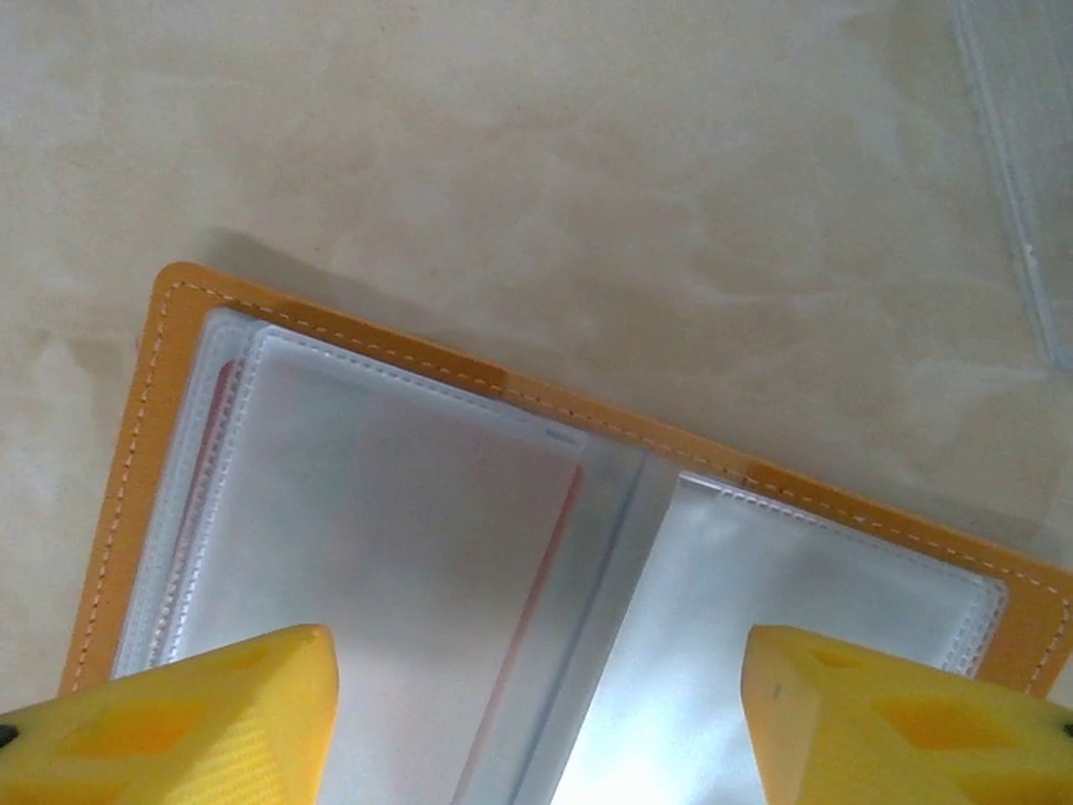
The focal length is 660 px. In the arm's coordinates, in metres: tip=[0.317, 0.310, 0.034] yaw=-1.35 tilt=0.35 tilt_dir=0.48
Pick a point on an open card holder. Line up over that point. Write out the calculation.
Open card holder: pixel (421, 537)
Spot straight below the gripper: (549, 611)
Error right in the picture ≈ -0.021 m
Error up in the picture ≈ 0.013 m
Picture right, in the arm's axes = (cos(yaw), sin(yaw)) = (cos(-1.35), sin(-1.35)) = (0.219, -0.976)
Picture up, in the arm's axes = (-sin(yaw), cos(yaw)) = (0.976, 0.219)
Move = error right × picture right + error up × picture up = -0.021 × (0.219, -0.976) + 0.013 × (0.976, 0.219) = (0.008, 0.023) m
Goal = tip + move = (0.317, 0.310) + (0.008, 0.023) = (0.325, 0.333) m
Distance to move = √(0.008² + 0.023²) = 0.024 m
Already lined up (within 0.02 m)? 0.024 ≥ 0.02, so no
